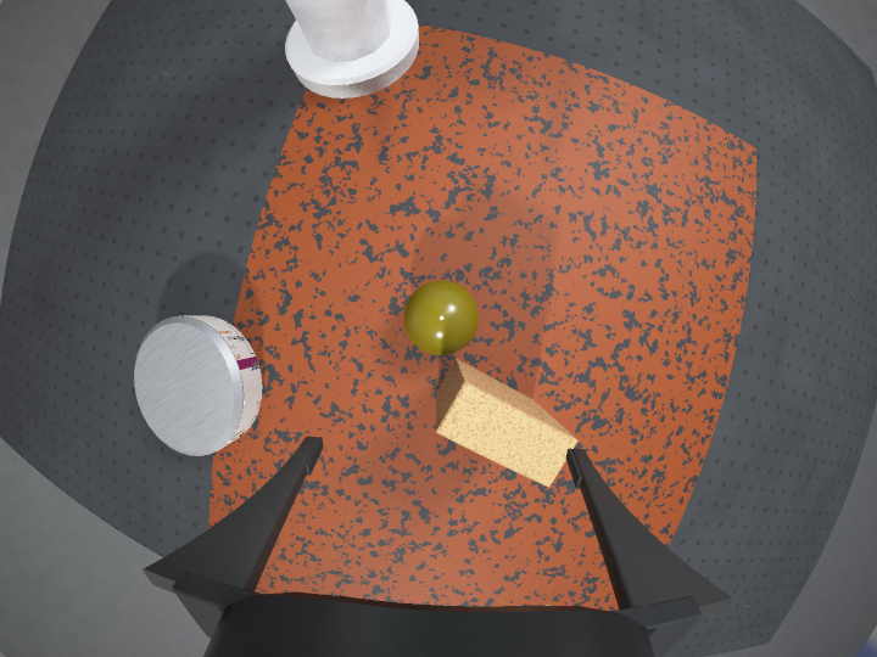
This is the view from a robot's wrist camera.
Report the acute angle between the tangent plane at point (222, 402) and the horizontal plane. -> 0°
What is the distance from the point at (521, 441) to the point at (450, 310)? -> 7 cm
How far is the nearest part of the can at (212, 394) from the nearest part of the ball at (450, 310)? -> 10 cm
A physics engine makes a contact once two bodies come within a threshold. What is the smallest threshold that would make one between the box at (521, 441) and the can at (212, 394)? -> 11 cm
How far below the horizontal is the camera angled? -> 88°
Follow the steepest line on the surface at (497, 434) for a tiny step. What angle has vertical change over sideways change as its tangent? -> 0°
